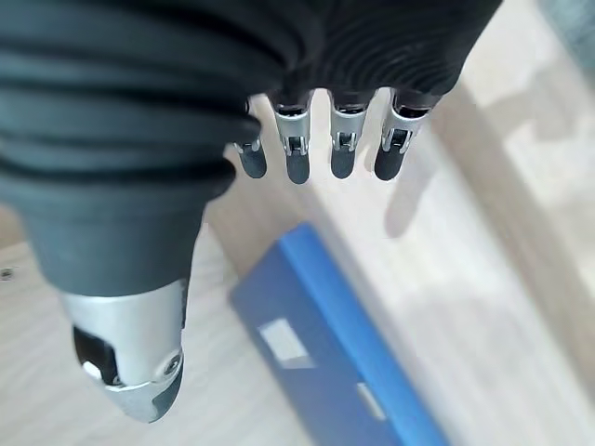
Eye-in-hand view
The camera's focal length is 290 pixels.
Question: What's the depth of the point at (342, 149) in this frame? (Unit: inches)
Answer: 6.2 inches

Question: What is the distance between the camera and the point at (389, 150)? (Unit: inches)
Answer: 6.0 inches

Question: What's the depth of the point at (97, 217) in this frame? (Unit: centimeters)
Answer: 4.8 centimeters

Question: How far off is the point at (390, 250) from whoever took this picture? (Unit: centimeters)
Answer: 22.8 centimeters

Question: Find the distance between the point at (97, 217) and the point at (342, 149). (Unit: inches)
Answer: 5.3 inches

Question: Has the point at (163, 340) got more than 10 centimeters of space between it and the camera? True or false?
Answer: false

